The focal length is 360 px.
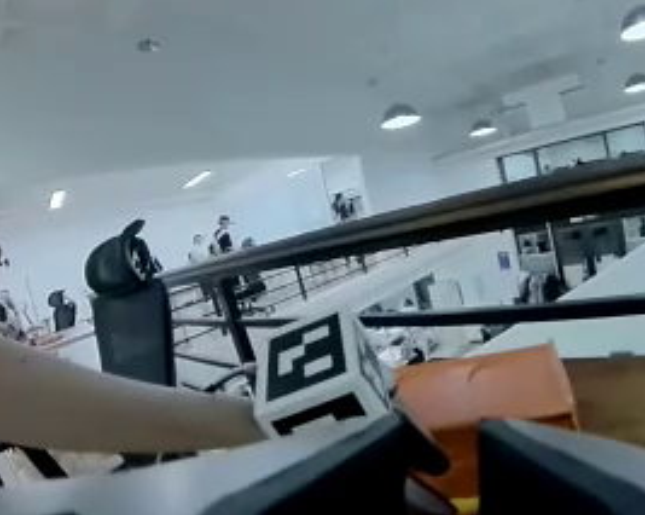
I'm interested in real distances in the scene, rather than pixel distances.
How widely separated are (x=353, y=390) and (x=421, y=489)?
136mm

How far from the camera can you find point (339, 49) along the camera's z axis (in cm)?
399.8

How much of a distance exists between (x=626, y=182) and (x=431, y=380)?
382 mm

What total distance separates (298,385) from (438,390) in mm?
253

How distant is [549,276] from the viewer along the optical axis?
5.885 meters

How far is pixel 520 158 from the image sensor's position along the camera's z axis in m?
5.838

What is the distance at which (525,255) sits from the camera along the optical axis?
6081 mm

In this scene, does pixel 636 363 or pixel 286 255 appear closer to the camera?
pixel 636 363

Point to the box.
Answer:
(484, 383)

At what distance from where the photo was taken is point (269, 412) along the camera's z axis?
0.196m

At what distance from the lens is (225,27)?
3368 millimetres

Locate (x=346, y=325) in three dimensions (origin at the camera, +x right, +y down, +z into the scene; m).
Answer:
(0.014, 0.041, 0.224)

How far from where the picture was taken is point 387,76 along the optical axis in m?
4.693

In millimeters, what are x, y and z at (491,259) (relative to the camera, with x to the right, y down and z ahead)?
(3151, 61, 6348)

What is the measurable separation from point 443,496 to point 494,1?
4539 mm

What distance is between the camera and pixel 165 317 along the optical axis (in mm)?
836
